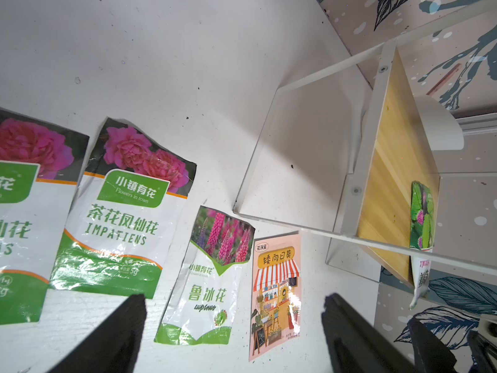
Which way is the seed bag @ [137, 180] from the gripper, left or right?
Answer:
Hmm, left.
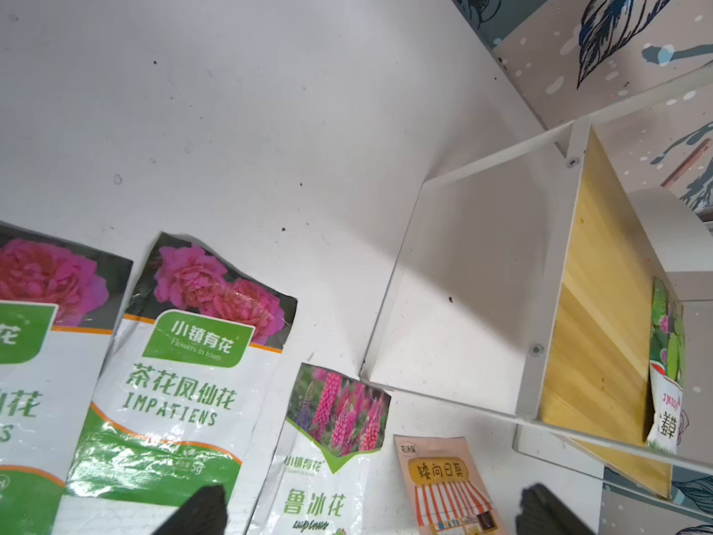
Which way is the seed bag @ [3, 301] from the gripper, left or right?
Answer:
Hmm, left.
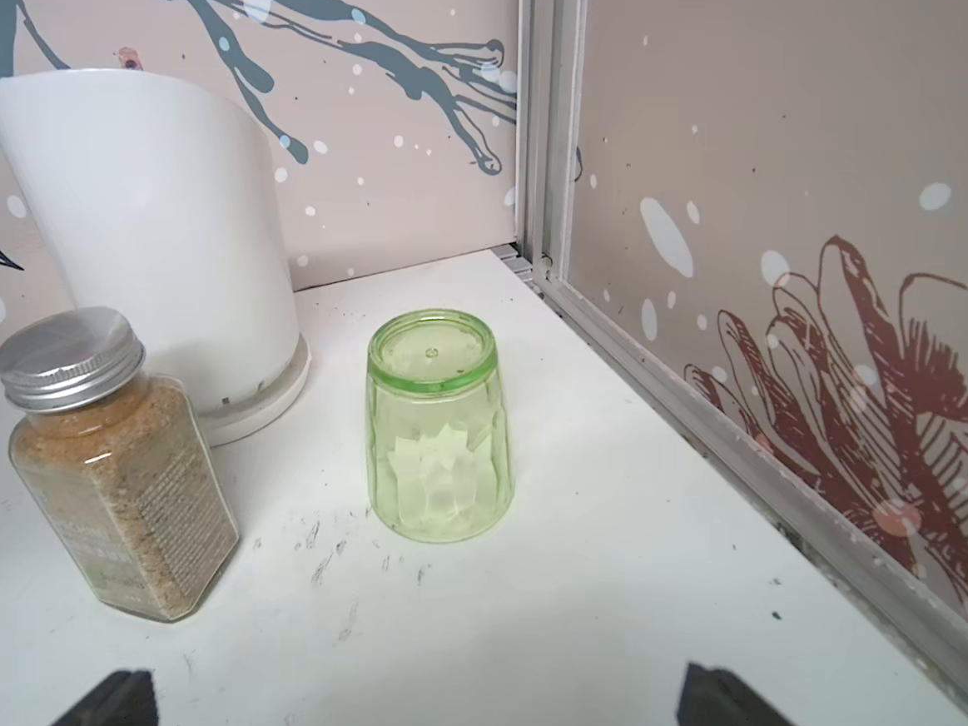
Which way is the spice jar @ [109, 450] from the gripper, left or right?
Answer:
Hmm, left.
